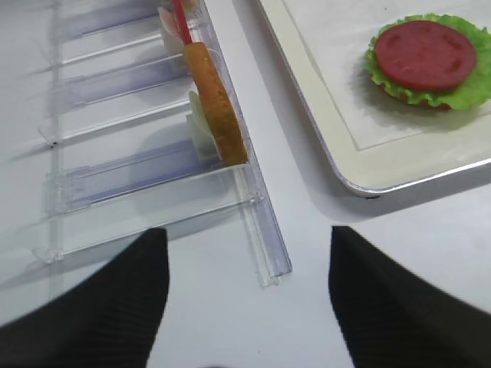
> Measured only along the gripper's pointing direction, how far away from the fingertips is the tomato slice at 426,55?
around 9.2 in
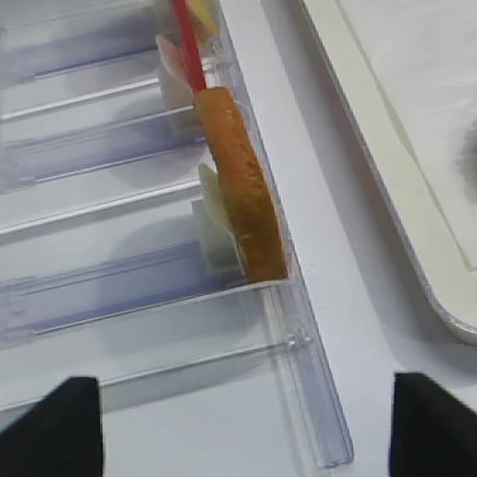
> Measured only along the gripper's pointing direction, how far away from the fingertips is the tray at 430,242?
around 8.4 in
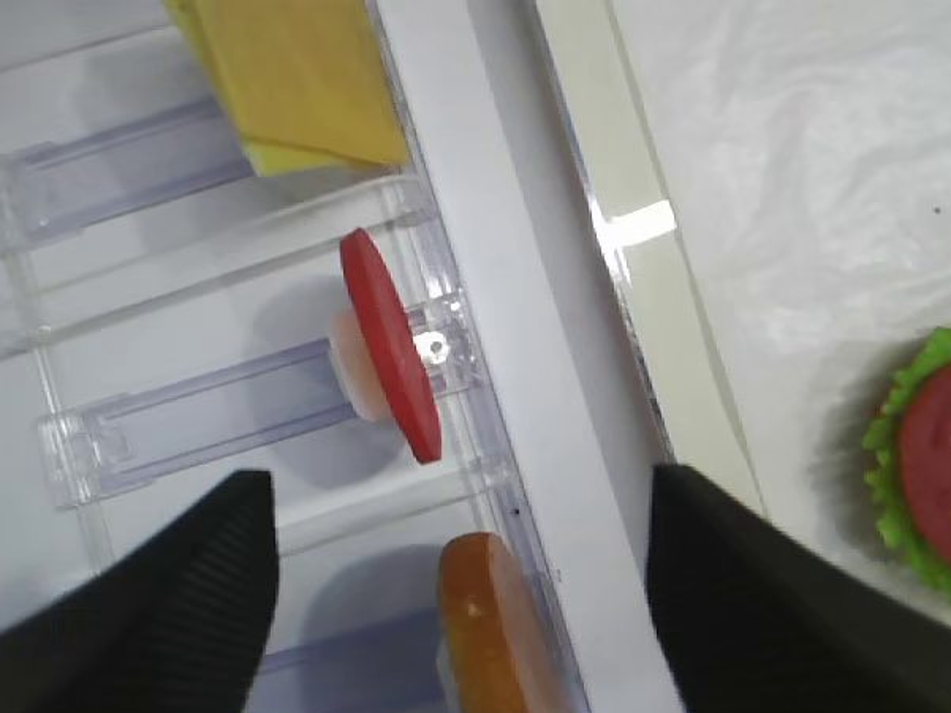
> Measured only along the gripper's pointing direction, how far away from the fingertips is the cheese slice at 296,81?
around 6.5 in
